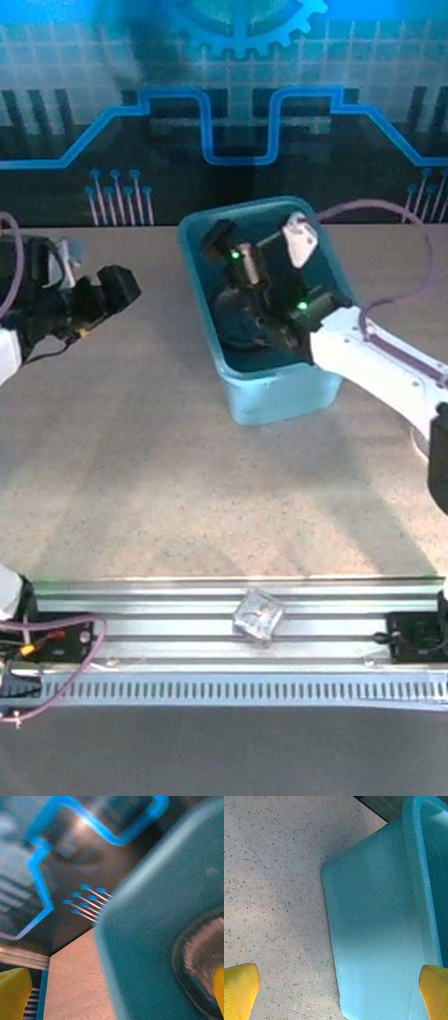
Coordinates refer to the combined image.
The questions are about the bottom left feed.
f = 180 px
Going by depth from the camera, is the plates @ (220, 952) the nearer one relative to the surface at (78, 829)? Yes
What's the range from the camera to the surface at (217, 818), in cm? It's 20.0cm away.
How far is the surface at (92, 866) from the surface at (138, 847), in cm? Approximately 10.9cm.
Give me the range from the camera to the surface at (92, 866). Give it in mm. About 416mm.
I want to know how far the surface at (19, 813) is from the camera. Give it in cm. 32.0cm.
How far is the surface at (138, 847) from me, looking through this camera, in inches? Close to 15.1in.
